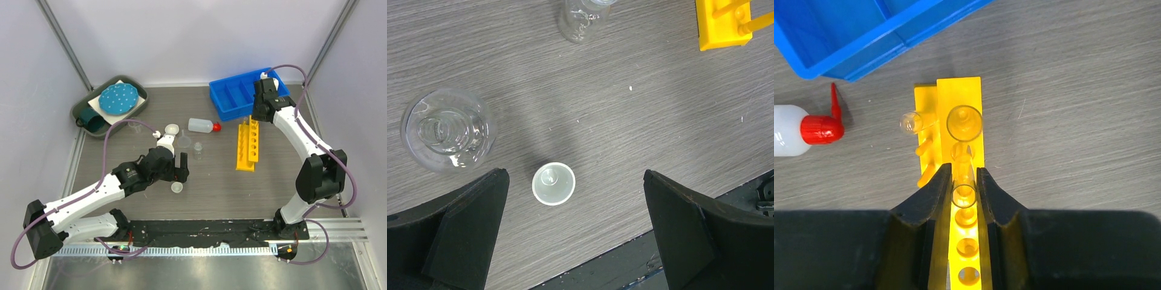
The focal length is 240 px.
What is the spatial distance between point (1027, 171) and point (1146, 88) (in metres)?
0.184

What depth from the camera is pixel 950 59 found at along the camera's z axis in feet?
0.948

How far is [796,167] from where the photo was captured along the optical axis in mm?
308

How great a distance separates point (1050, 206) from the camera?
1.058 ft

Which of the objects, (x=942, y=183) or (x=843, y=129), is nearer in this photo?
(x=942, y=183)

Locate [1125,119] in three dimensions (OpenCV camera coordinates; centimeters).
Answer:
(20.4, -3.2, 30.4)

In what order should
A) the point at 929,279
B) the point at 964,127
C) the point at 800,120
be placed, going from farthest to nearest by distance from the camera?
the point at 800,120, the point at 964,127, the point at 929,279

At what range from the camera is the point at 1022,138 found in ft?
1.005

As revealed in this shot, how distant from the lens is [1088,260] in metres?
0.030

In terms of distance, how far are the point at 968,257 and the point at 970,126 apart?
0.090 m

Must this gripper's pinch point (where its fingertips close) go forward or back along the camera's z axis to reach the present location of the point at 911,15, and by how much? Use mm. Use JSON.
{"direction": "forward", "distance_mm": 51}

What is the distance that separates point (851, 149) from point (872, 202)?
0.248ft

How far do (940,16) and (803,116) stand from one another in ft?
0.614

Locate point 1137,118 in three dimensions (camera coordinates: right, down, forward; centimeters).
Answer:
(22.0, -3.5, 30.4)

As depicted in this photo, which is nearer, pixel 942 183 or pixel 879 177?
pixel 942 183

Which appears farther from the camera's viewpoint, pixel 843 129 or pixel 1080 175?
pixel 1080 175

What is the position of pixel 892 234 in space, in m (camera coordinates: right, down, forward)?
(-0.012, 0.015, 0.038)

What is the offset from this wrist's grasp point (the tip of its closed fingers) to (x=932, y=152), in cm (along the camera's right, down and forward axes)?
(-4.0, -0.9, 13.4)

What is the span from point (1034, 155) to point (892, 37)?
0.215 metres

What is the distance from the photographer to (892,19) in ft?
0.660

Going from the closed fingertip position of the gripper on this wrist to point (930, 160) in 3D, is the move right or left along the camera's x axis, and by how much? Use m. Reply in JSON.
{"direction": "left", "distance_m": 0.043}

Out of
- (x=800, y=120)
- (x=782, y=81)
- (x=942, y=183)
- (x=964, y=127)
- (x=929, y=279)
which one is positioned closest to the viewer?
(x=929, y=279)

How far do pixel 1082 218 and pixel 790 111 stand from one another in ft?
1.024

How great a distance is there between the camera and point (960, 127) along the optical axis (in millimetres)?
152

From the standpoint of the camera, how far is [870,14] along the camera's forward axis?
276mm

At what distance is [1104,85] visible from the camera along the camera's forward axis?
297 mm

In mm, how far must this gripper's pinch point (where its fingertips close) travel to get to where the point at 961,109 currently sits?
41
